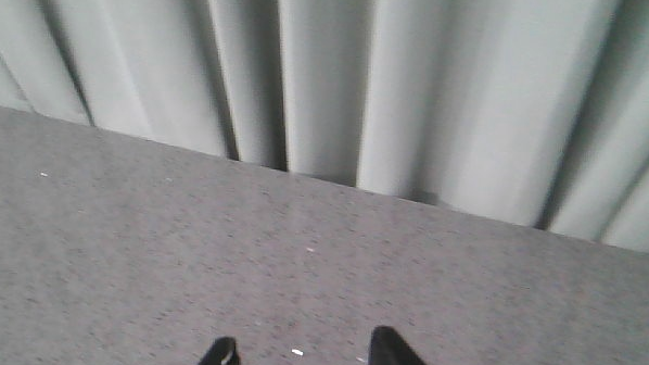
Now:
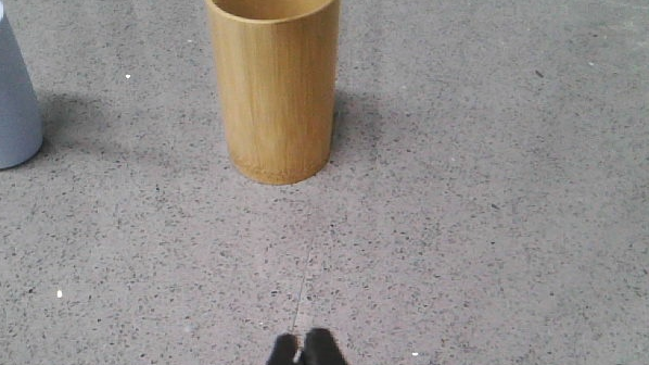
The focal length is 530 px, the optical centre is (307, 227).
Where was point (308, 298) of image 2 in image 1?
out of view
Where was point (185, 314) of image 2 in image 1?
out of view
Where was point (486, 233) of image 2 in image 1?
out of view
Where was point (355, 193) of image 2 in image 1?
out of view
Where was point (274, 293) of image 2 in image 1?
out of view
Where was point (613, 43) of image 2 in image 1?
out of view
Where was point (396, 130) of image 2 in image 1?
out of view
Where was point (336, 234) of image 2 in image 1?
out of view
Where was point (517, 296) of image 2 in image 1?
out of view
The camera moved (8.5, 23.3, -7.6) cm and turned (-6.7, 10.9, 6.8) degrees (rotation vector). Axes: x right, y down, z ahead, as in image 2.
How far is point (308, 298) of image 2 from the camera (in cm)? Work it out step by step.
Match in image 1: out of view, so can't triangulate
Depth ≈ 33.1 cm
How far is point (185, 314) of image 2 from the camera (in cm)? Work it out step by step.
Match in image 1: out of view, so can't triangulate
Depth ≈ 32.4 cm
